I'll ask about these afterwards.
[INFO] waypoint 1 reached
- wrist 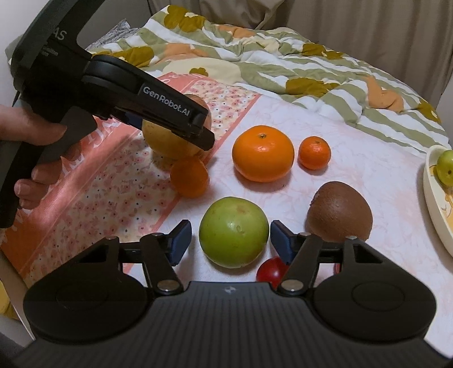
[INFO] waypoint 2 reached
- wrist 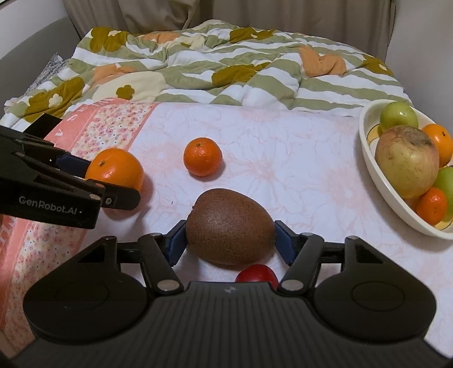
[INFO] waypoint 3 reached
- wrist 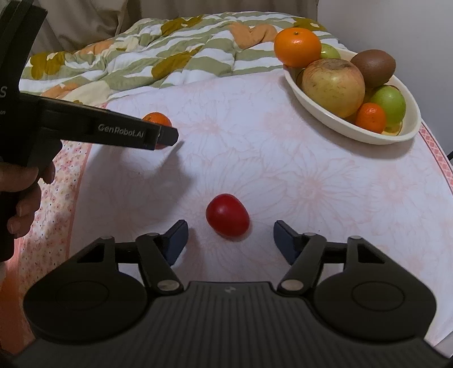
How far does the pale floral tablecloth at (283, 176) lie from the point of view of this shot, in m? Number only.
0.191
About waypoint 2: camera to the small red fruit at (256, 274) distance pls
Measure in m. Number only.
0.123
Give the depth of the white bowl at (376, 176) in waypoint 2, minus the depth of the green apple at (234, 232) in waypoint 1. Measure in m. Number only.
0.037
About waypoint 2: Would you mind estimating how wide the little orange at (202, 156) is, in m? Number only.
0.036
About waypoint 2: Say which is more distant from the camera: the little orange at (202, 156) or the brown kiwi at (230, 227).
little orange
